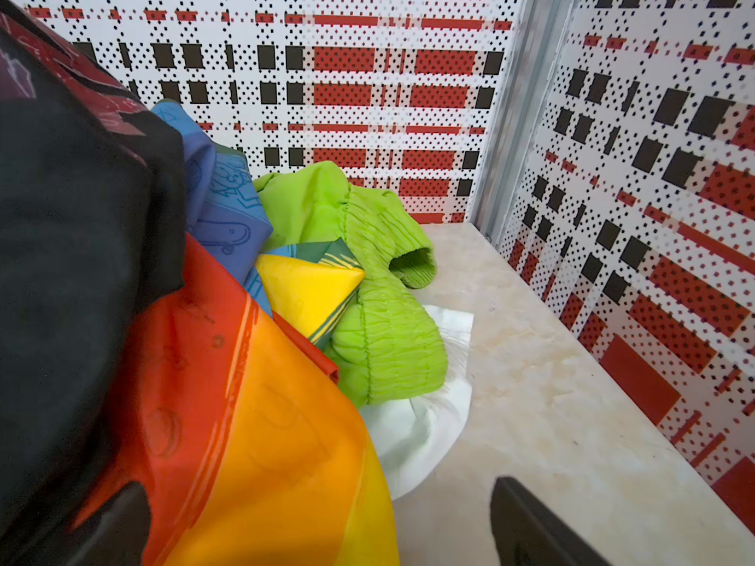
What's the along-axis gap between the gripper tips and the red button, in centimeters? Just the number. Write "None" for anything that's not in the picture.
None
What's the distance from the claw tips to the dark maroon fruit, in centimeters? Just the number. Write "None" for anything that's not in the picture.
None
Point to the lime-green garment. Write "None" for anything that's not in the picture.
x=384, y=327
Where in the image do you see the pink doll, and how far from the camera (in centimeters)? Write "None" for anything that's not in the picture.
None
